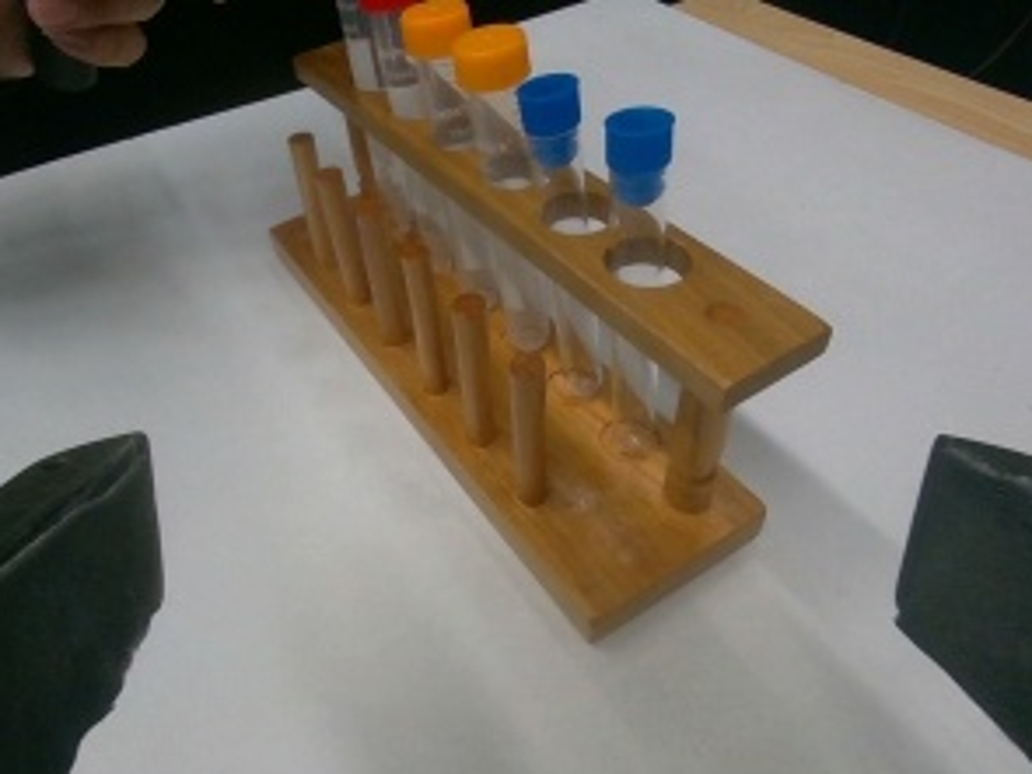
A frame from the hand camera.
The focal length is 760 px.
Question: Does the blue cap at pixel [638, 127] stretch wider than 3 cm?
(A) No (B) Yes
Answer: A

Question: Which is nearer in depth, the blue cap at pixel [638, 127] or the wooden rack at pixel [617, 523]?
(A) the blue cap (B) the wooden rack
Answer: A

